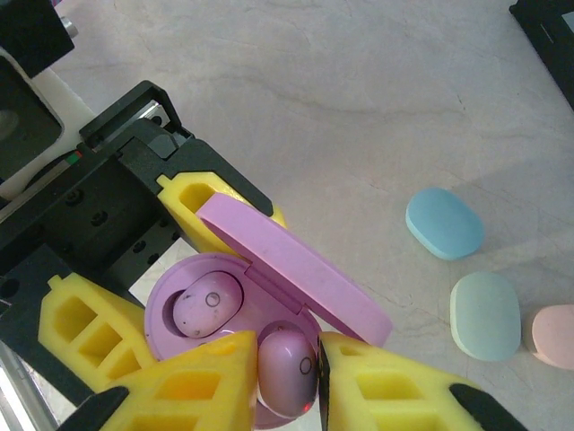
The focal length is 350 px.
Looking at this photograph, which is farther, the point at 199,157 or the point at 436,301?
the point at 436,301

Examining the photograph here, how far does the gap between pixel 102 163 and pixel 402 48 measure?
332 mm

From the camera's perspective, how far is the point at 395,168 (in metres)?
0.31

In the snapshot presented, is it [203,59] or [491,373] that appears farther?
[203,59]

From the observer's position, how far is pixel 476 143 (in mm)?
303

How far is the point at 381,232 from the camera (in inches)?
11.59

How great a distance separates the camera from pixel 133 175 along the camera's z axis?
0.13 m

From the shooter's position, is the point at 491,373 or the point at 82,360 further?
the point at 491,373

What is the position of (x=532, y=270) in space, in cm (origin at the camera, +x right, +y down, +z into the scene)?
(18.7, 4.0, 26.2)

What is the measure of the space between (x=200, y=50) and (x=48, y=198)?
0.35m

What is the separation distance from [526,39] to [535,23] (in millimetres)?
19

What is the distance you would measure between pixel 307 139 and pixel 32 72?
0.873 feet

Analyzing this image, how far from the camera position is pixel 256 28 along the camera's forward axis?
399 mm

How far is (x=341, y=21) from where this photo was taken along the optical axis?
37.8cm

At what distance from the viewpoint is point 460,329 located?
0.24 metres

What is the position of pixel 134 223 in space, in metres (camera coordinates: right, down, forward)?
(-0.062, 0.003, 0.147)

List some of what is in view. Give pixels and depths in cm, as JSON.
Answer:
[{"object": "pale pink case", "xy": [555, 335], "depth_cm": 22.5}, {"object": "blue case", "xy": [444, 224], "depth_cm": 26.2}, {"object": "green case", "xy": [484, 316], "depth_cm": 23.6}]

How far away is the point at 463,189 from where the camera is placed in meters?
0.29
